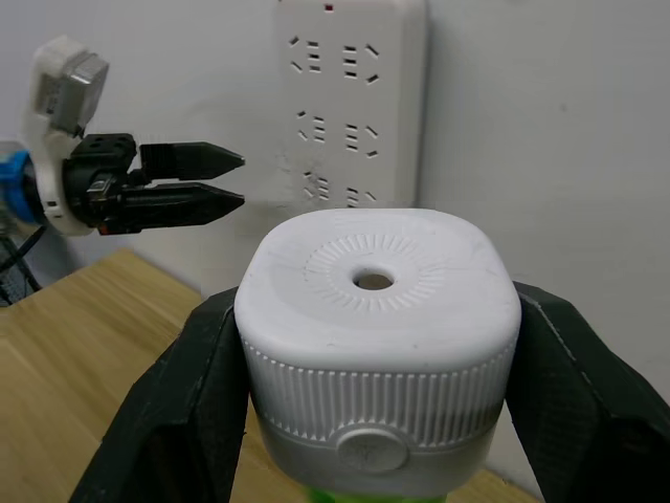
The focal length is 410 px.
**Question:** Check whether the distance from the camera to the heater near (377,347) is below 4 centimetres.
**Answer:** nope

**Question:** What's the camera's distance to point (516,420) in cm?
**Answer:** 8.3

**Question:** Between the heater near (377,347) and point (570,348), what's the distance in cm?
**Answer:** 3.2

